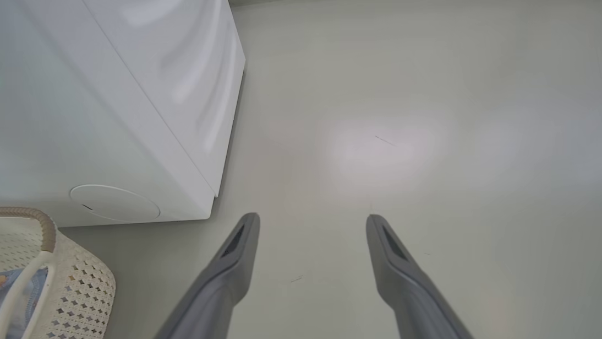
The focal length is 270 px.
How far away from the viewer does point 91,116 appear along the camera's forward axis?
0.23m

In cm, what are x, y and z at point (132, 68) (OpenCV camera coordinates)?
(-16.1, -9.7, 25.7)

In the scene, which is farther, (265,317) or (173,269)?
(173,269)

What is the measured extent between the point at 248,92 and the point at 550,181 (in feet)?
1.72

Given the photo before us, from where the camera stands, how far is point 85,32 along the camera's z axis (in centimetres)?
20.8

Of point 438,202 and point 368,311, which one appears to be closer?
point 368,311

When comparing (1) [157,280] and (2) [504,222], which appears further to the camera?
(1) [157,280]

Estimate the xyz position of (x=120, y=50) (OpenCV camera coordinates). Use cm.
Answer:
(-16.4, -10.8, 24.3)

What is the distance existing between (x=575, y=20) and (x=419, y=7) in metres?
0.33

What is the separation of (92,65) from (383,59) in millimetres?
504

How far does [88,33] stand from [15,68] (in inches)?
2.24

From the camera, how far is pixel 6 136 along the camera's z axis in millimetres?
245

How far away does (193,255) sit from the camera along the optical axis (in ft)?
1.25

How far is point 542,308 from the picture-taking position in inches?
10.28

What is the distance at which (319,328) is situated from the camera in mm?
296

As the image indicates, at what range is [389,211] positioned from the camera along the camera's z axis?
0.36 m

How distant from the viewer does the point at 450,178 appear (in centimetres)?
37.1

